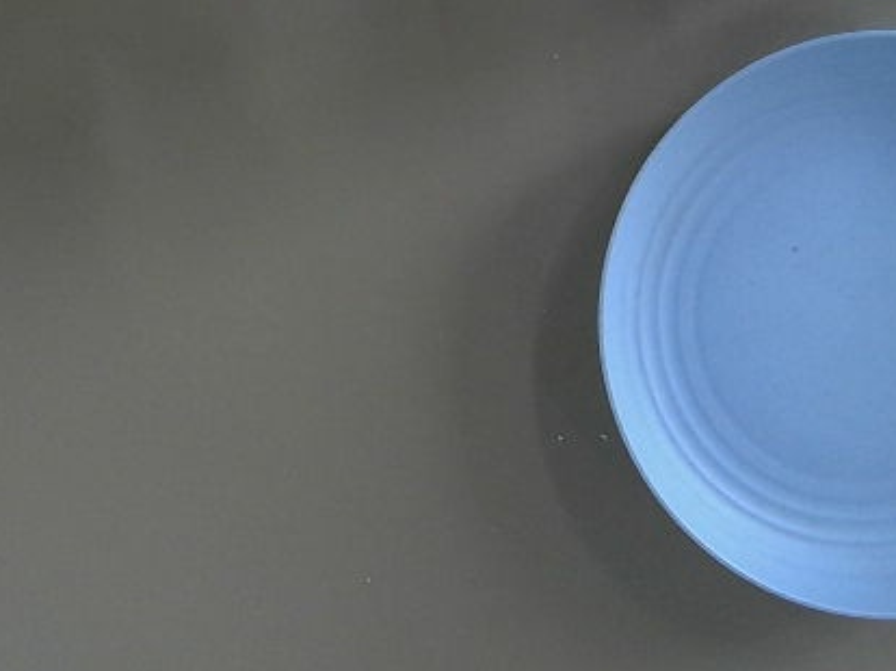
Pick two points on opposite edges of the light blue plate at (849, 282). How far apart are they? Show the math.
Physical span ≈ 22.5 cm
Edges: (848, 35), (848, 613)
Span in pixels = 613 - 35 = 578 px
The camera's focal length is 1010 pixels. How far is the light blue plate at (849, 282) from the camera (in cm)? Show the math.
Depth = focal length * physical span / span in pixels = 1010 * 22.5 / 578 = 39.3 cm
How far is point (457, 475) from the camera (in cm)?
40.6
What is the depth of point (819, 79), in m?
0.397
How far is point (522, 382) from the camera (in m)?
0.408
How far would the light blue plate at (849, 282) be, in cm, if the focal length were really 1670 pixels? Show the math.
Depth = focal length * physical span / span in pixels = 1670 * 22.5 / 578 = 65.0 cm
